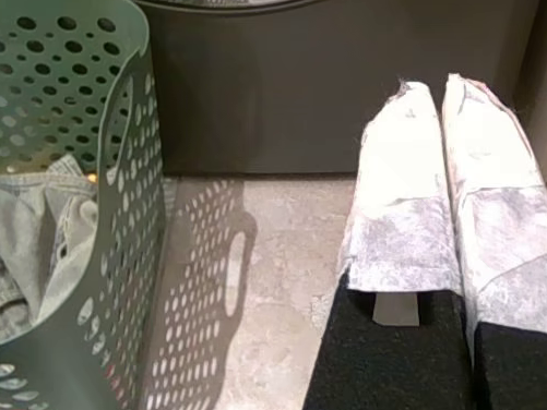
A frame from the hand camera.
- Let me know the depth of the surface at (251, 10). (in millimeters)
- It's about 653 mm away.
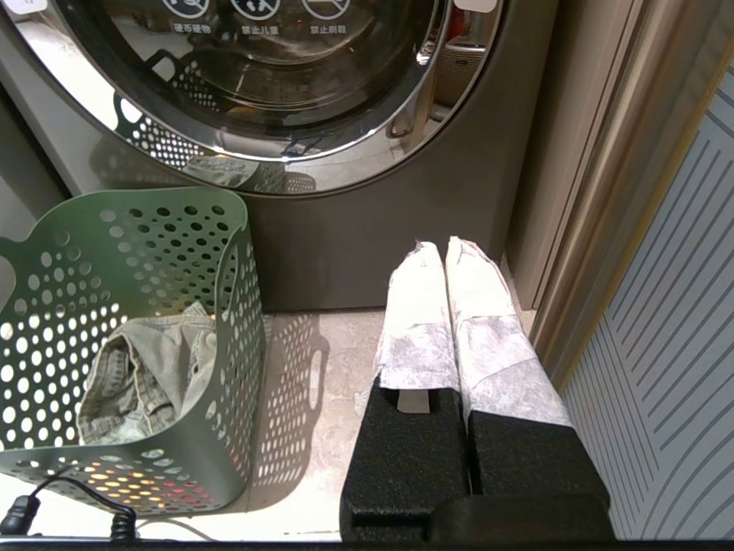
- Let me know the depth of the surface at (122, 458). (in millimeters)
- It's about 520 mm away.
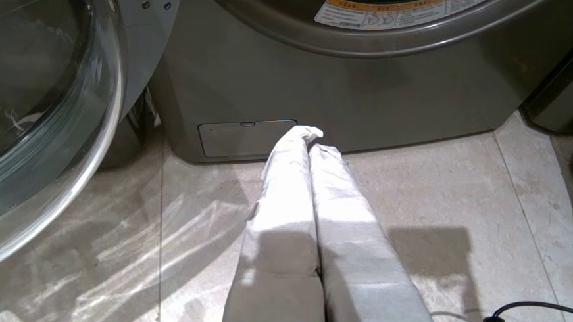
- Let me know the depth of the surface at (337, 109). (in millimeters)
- It's about 658 mm away.
